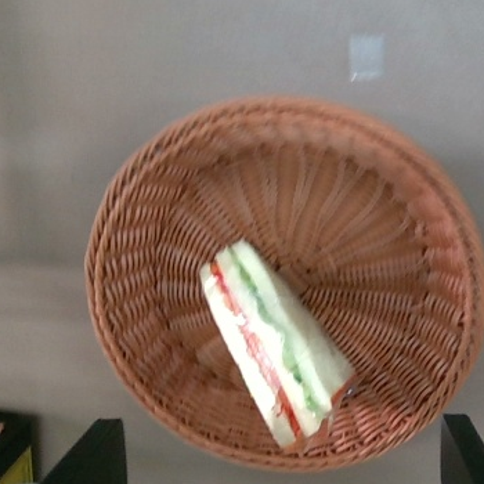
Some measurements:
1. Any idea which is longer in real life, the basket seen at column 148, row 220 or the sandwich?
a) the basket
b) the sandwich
a
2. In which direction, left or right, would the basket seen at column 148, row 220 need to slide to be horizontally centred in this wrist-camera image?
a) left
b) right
b
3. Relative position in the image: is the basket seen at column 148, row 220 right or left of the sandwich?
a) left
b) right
a
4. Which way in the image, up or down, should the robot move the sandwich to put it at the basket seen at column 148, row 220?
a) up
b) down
a
